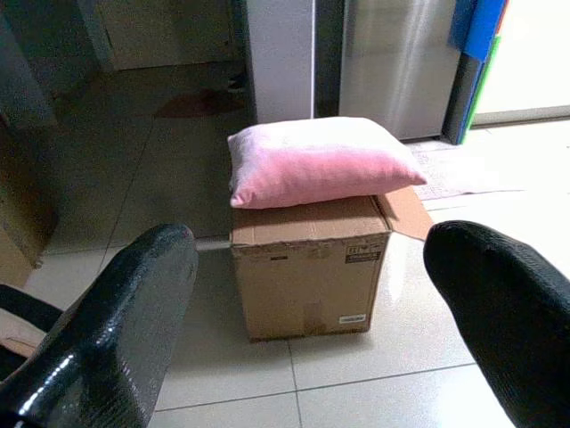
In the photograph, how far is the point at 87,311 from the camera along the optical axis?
0.061 m

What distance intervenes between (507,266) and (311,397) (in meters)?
0.833

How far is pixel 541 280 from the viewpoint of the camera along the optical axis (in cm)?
6.6

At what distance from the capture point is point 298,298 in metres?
0.819

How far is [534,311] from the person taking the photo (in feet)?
0.214

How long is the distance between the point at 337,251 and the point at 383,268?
38.5 cm

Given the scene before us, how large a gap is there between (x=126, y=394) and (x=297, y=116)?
93.3 cm

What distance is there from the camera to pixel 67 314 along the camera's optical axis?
2.43 inches

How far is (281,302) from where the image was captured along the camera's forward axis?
0.824 m

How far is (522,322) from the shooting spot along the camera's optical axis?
2.69 inches

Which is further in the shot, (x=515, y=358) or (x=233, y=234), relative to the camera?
(x=233, y=234)

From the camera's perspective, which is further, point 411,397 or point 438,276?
point 411,397

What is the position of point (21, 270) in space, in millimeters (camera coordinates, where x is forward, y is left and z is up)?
(1108, 799, -179)

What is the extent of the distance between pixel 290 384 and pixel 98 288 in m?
0.851

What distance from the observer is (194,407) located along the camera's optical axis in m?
0.806

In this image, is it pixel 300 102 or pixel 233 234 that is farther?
pixel 300 102

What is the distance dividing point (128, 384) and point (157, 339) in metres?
0.012

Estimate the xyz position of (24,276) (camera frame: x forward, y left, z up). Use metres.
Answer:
(1.113, 0.794, -0.199)

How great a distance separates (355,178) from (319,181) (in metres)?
0.072

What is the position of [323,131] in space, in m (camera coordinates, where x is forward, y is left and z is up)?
(0.757, -0.082, 0.166)

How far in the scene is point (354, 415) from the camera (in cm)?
77.1

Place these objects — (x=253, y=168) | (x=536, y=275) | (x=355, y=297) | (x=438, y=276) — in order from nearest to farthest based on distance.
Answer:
(x=536, y=275), (x=438, y=276), (x=253, y=168), (x=355, y=297)

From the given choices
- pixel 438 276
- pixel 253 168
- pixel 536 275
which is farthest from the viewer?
pixel 253 168
